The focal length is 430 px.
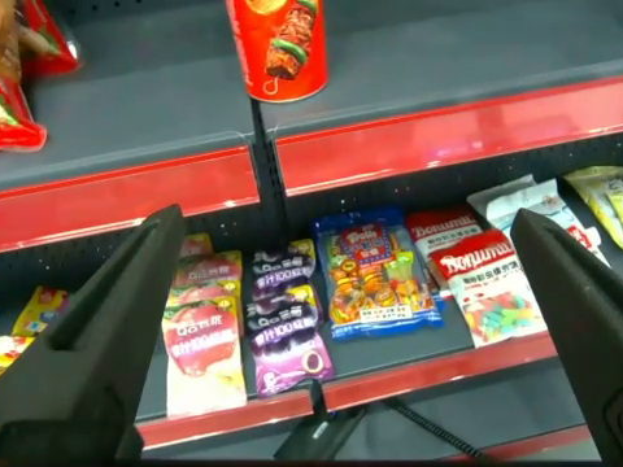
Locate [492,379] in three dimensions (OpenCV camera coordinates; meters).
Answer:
(0.410, 0.331, 0.949)

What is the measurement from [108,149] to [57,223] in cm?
6.1

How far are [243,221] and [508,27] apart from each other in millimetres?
485

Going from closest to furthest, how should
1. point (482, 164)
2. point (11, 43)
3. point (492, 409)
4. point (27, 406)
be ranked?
point (27, 406), point (11, 43), point (482, 164), point (492, 409)

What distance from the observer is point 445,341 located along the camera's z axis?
23.78 inches

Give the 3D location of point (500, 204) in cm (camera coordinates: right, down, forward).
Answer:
(31.0, -4.7, 69.4)

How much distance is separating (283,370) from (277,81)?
1.342 feet

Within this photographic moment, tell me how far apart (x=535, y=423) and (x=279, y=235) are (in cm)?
68.2

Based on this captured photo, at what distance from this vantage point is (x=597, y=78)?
298mm

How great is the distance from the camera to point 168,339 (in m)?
0.620

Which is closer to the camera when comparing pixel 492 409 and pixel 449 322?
pixel 449 322

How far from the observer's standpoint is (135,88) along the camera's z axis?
1.179ft

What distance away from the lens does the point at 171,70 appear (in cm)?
37.6

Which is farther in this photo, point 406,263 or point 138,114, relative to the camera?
point 406,263

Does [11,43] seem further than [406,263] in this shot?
No

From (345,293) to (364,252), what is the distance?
81 mm

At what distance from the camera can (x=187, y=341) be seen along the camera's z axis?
0.613 m

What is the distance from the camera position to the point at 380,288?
2.095 feet

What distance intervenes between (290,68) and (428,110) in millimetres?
100

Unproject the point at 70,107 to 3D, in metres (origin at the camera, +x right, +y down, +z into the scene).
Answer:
(-0.195, -0.102, 0.351)

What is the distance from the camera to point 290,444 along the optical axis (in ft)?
2.826

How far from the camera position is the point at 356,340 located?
2.012ft

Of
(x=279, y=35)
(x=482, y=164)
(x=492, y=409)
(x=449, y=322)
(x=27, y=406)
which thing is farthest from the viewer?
(x=492, y=409)
